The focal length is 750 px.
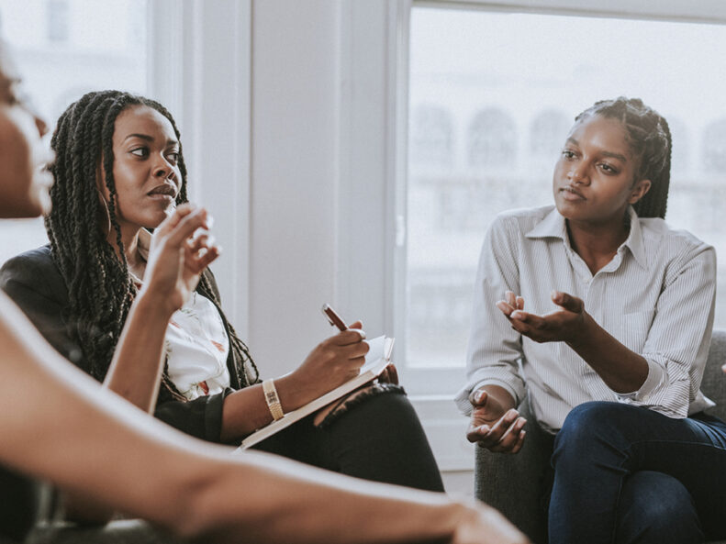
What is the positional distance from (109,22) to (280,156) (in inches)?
25.1

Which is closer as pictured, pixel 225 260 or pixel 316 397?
pixel 316 397

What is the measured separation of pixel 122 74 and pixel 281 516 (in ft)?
6.09

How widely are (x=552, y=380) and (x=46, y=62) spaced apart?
1637 millimetres

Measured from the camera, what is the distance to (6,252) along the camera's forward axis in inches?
83.5

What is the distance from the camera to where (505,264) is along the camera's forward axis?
1851 mm

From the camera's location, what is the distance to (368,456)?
51.8 inches

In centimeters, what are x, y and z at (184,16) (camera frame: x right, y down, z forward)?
(-51, -73, 213)

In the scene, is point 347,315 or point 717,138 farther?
point 717,138

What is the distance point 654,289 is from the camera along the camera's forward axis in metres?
1.80

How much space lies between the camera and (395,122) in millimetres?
2235

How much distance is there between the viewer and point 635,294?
1.81 metres

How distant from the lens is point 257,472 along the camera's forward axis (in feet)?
2.14

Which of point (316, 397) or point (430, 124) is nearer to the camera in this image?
point (316, 397)

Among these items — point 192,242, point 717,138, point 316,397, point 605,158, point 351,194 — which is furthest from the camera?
point 717,138

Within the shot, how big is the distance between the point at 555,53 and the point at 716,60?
1.93 ft

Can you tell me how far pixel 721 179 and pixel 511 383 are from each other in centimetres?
141

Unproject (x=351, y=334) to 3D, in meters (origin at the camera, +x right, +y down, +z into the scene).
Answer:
(-0.02, 0.12, 1.49)

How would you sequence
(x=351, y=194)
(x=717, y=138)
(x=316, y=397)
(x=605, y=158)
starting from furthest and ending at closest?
(x=717, y=138)
(x=351, y=194)
(x=605, y=158)
(x=316, y=397)

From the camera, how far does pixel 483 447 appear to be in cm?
159

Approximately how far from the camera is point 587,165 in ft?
6.03

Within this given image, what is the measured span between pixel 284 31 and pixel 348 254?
0.67 meters

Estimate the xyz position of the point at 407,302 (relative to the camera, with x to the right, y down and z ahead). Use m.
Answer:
(0.15, 0.10, 2.44)
